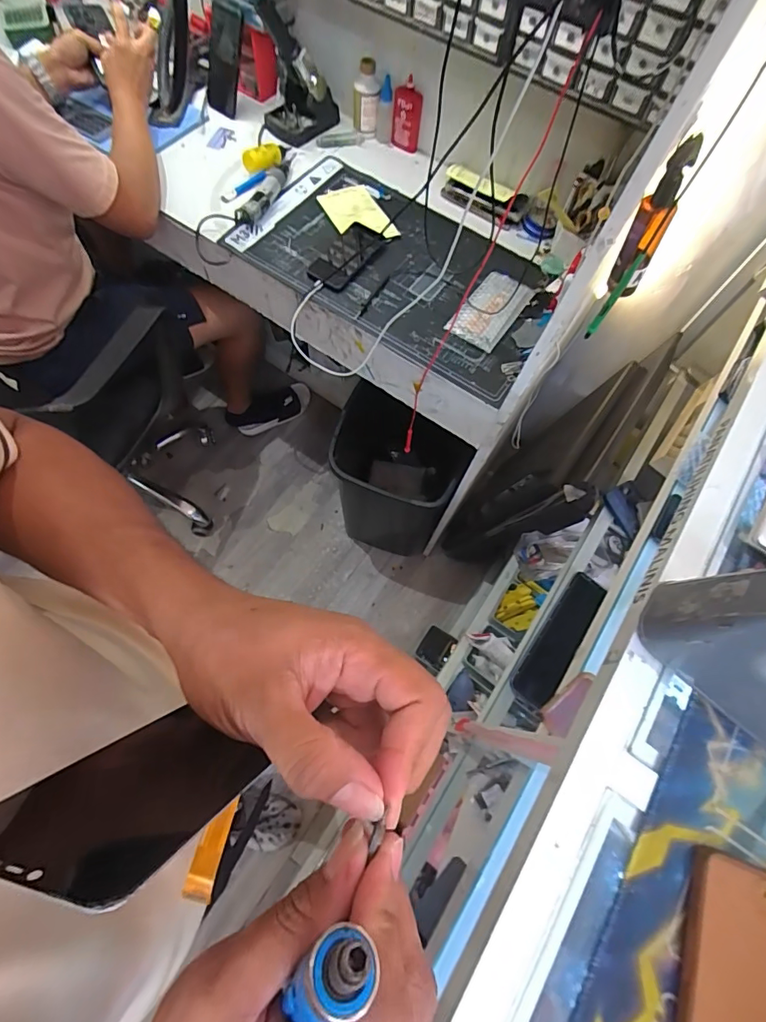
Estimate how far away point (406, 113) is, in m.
0.897
